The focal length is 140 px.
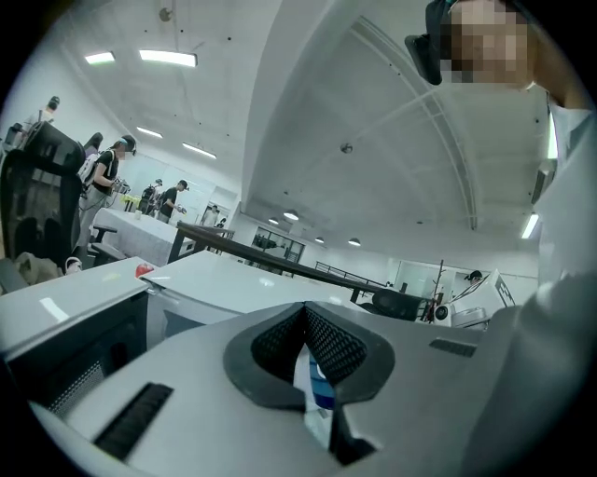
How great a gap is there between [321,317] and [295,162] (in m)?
3.769

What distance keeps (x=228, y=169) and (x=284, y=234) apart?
3671 millimetres

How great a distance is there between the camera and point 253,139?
138.3 centimetres

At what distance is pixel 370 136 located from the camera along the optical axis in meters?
2.013

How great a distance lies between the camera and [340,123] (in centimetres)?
200.9

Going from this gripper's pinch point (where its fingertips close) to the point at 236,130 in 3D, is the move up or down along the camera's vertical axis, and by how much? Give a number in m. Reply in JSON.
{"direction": "up", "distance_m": 2.787}

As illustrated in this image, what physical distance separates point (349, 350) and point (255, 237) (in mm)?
6367

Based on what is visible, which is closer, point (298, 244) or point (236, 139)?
point (236, 139)

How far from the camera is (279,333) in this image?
0.252ft

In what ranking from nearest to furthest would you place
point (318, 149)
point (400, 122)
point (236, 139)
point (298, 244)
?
point (400, 122)
point (318, 149)
point (236, 139)
point (298, 244)

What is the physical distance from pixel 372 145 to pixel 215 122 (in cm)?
377.6

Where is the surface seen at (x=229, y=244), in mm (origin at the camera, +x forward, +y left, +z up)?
(842, 433, -57)

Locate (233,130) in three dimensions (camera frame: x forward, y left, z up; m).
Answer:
(2.990, 1.685, 2.751)

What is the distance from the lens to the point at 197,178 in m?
3.839

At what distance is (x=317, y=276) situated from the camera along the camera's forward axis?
3.533ft

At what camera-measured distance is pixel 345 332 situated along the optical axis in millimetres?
66

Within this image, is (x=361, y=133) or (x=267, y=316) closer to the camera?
(x=267, y=316)

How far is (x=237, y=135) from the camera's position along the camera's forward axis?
10.350 ft

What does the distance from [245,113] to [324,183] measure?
2.619 metres

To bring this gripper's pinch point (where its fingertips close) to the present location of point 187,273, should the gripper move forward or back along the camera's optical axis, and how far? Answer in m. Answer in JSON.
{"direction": "forward", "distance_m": 0.061}

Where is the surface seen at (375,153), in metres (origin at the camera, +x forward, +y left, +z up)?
(2.282, -1.489, 1.592)

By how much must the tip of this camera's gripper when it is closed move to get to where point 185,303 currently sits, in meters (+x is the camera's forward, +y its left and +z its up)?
(0.012, 0.133, -0.022)

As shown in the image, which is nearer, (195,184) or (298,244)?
(195,184)

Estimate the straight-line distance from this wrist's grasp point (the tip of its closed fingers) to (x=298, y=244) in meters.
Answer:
6.881

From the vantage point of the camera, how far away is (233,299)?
16.6 centimetres

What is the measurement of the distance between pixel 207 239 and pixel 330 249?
6.755 metres

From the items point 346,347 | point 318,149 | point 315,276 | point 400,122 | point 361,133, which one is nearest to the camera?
point 346,347
